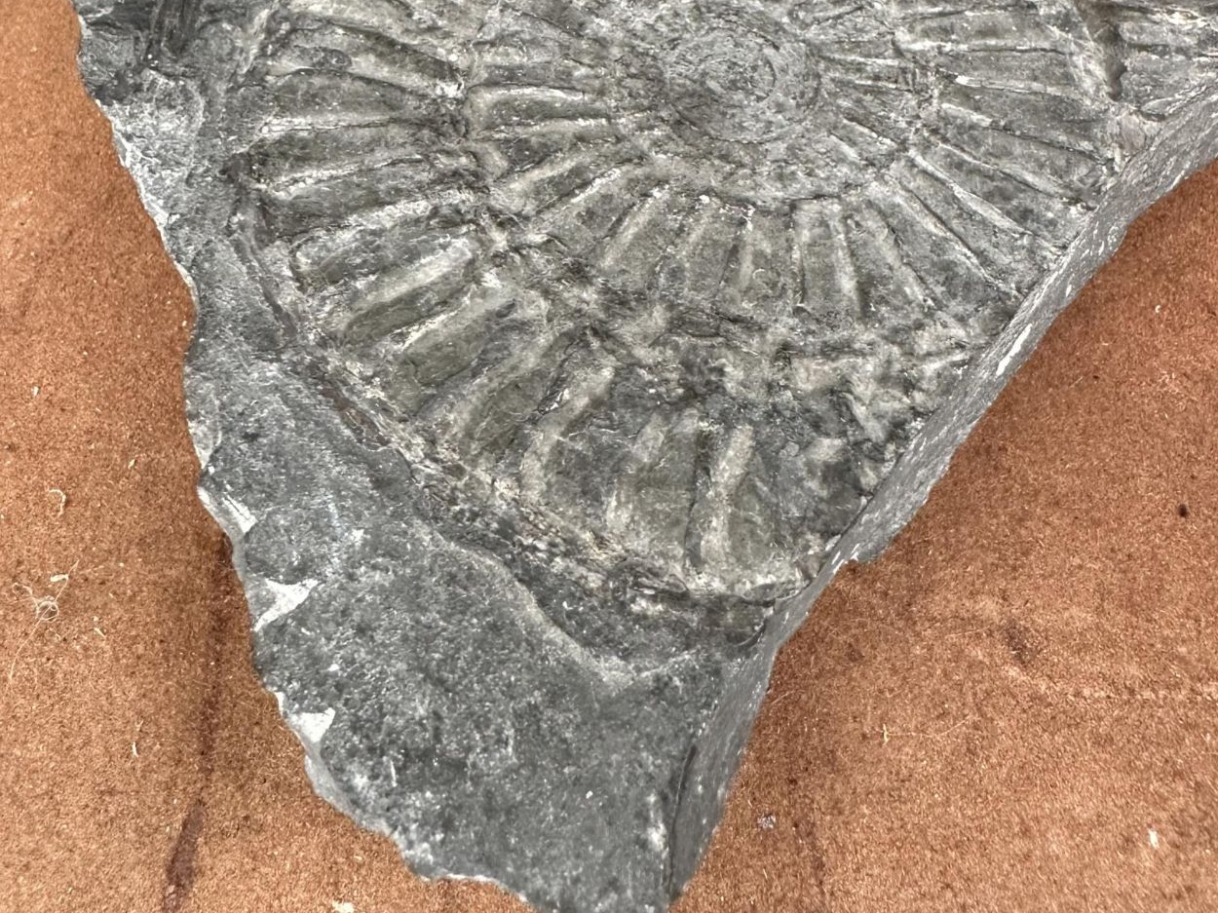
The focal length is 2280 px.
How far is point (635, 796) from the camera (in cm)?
23.0
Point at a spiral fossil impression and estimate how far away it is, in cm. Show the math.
Position in the image: (661, 169)
Opposite edges: (257, 146), (1087, 191)
Apparent size = sqrt((1087 - 257)^2 + (191 - 146)^2) = 831 px
True size ≈ 9.7 cm
Distance = focal length * true size / apparent size = 2280 * 9.7 / 831 = 26.6 cm
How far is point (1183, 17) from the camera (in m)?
0.28
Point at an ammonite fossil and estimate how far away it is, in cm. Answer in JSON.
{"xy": [608, 227], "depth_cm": 26.0}
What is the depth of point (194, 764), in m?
0.26
